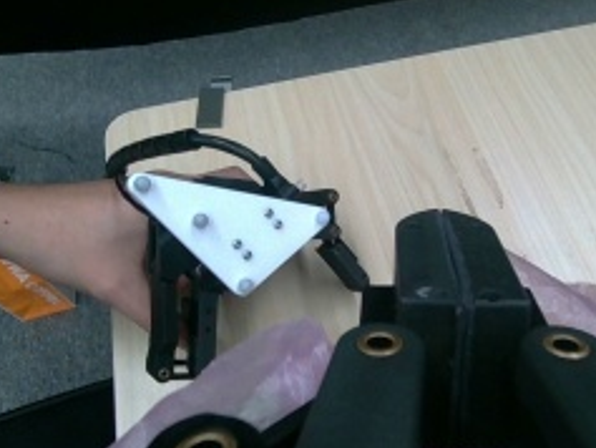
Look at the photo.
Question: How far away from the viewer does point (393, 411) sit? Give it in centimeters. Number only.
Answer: 5.9

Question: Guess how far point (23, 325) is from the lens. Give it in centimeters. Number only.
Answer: 121.6

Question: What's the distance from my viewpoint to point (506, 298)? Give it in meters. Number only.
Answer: 0.076

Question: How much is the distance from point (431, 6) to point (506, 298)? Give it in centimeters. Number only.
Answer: 155.1

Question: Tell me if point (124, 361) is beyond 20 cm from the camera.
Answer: Yes.

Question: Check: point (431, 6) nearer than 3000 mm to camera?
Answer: Yes.

